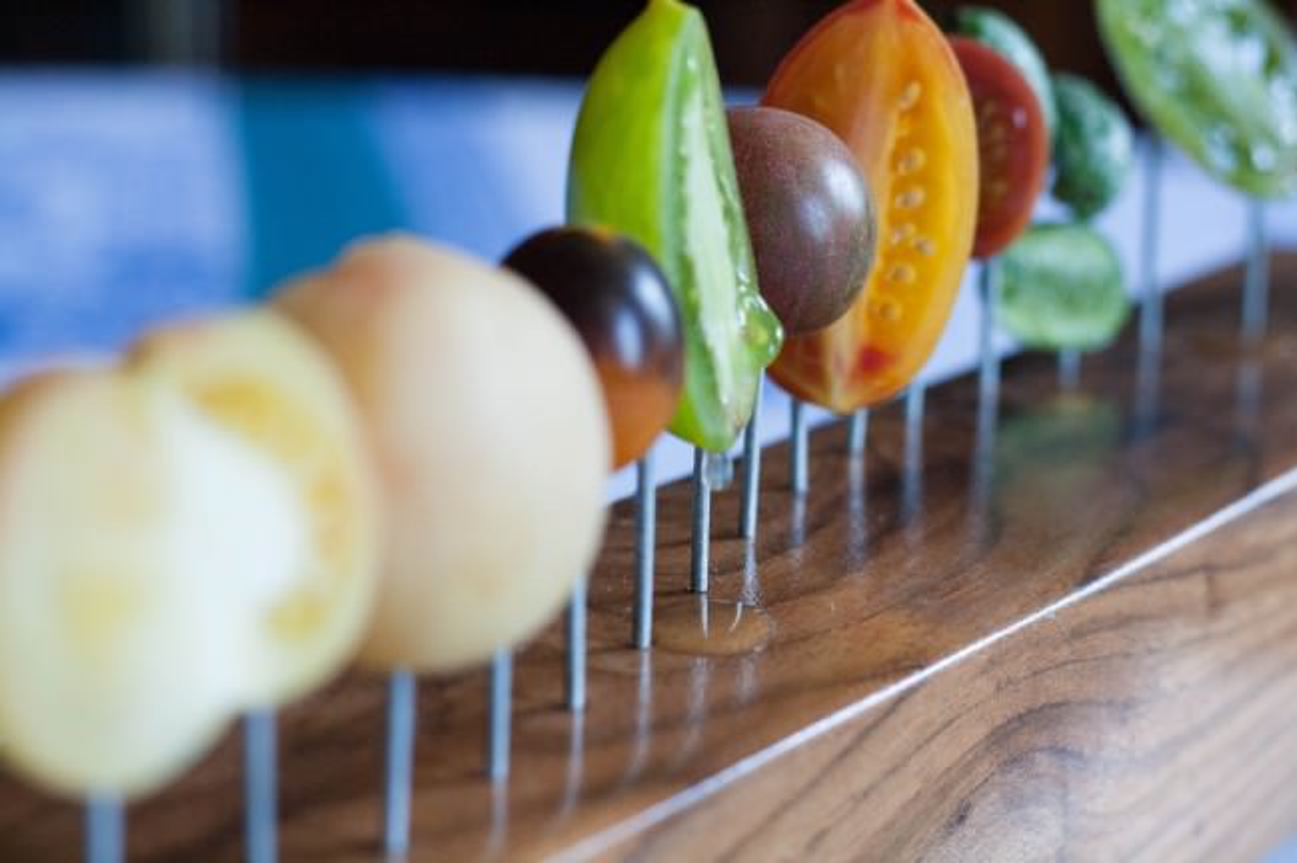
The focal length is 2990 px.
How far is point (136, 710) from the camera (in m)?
0.31
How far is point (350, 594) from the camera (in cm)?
31.6
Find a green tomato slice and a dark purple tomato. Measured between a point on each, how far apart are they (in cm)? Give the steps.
Green tomato slice: at (1090, 146), depth ≈ 51.8 cm
Dark purple tomato: at (614, 324), depth ≈ 34.7 cm
Gap in the image plane ≈ 8.8 cm
Depth gap = 51.8 - 34.7 = 17.1 cm
Straight-line distance = sqrt(gap in the image plane^2 + depth gap^2) = sqrt(8.8^2 + 17.1^2) = 19.2 cm
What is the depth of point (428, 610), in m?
0.33
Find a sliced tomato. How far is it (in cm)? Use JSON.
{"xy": [1004, 144], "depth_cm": 46.6}
